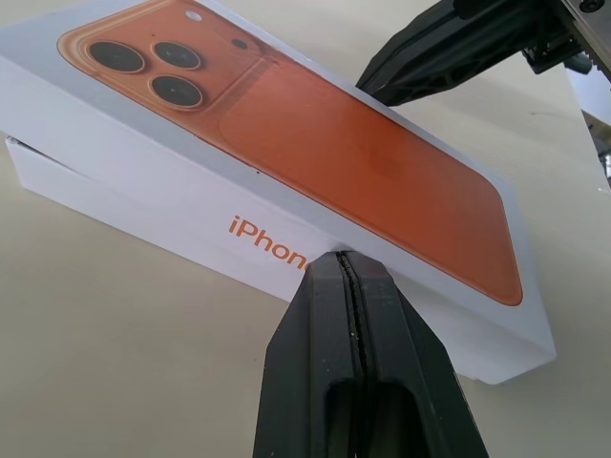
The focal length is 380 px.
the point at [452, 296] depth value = 10.4 cm
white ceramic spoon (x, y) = No white ceramic spoon in this image
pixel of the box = [57, 176]
